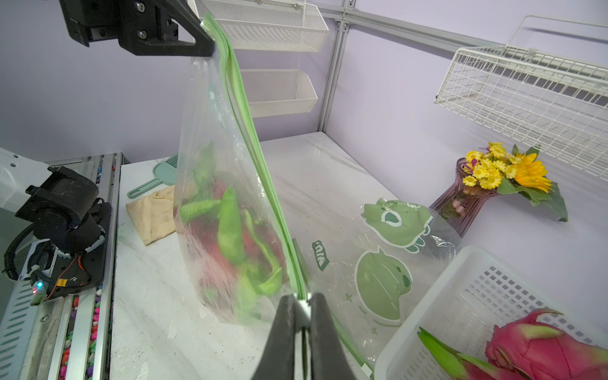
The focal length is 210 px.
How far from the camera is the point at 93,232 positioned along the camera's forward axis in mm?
410

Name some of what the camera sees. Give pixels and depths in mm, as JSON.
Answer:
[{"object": "white slider", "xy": [303, 307], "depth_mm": 86}]

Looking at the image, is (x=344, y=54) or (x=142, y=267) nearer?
(x=142, y=267)

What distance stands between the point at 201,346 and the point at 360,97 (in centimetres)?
76.2

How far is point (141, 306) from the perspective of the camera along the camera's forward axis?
363mm

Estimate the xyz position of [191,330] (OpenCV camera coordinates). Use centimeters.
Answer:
(-17.8, 22.1, 34.7)

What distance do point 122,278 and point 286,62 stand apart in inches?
26.93

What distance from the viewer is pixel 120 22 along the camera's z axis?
0.632 ft

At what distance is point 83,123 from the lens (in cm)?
57.2

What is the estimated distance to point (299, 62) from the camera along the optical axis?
72.8 centimetres

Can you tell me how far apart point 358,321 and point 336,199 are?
329 mm

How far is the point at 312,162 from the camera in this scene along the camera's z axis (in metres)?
0.75

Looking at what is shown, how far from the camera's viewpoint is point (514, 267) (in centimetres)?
46.3

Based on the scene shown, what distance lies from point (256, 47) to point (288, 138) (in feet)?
1.16

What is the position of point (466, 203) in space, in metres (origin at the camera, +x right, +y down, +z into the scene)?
(0.334, 0.033, 0.427)

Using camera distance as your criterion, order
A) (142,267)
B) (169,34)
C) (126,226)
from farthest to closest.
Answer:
1. (126,226)
2. (142,267)
3. (169,34)

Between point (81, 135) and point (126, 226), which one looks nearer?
point (126, 226)

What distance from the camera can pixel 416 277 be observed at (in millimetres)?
380
